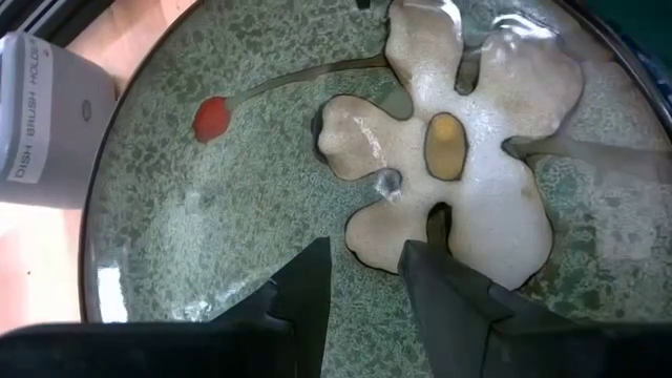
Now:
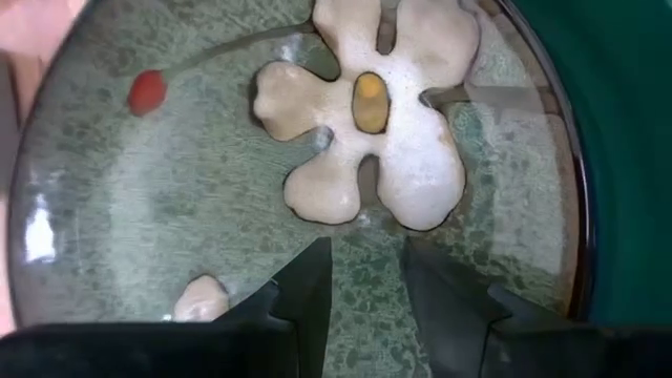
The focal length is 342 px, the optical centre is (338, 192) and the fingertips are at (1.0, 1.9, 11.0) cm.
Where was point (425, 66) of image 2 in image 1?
[511, 112]
